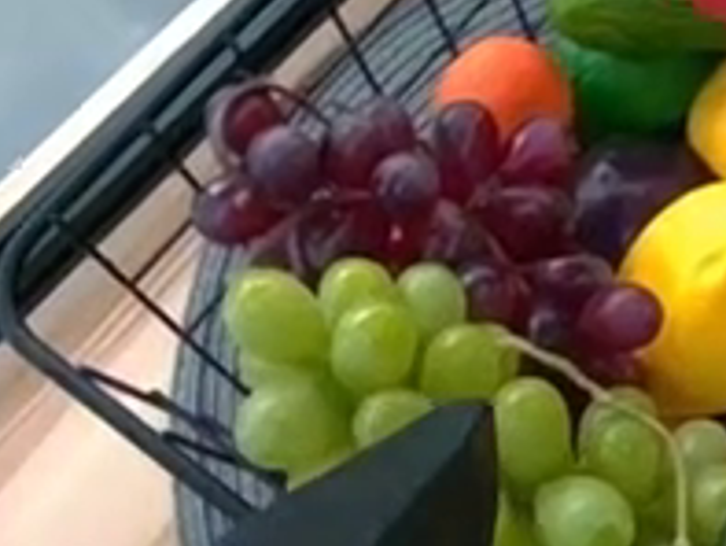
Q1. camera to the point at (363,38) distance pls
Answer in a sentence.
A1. The distance between the lens and the point at (363,38) is 43.6 cm.

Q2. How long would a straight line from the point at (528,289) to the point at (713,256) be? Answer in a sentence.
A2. The point at (528,289) and the point at (713,256) sit about 4.8 cm from each other.

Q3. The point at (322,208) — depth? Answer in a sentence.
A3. Looking through the camera, the point at (322,208) is about 29.9 cm away.

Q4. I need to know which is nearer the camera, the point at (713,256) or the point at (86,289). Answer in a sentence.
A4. Of the point at (713,256) and the point at (86,289), the one in front from the camera's view is the point at (713,256).

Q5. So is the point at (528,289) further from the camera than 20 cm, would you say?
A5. yes

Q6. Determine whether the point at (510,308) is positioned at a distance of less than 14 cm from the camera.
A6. no

